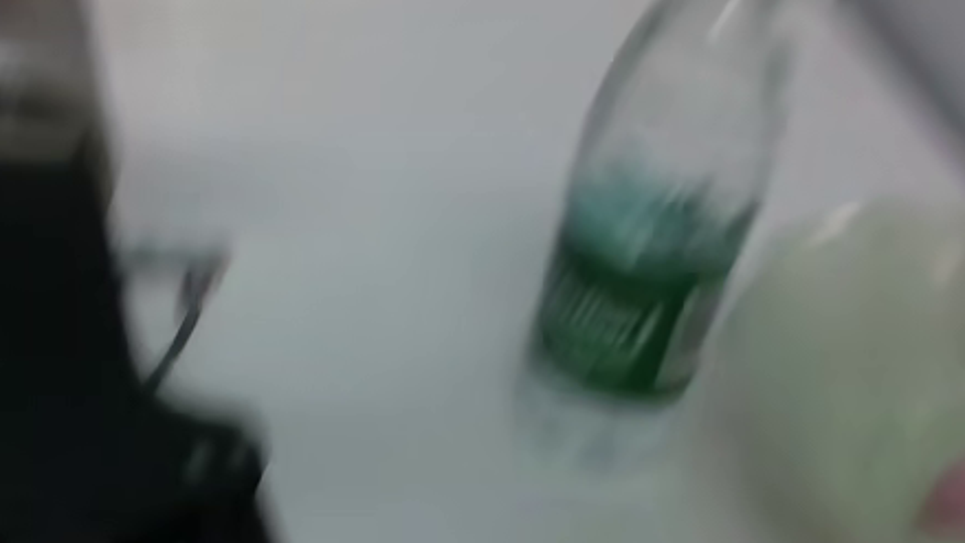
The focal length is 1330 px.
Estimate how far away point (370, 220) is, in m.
0.562
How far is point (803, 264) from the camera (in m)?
0.485
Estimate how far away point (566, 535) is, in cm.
43.6
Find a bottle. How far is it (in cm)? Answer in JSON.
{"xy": [682, 130], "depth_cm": 38.7}
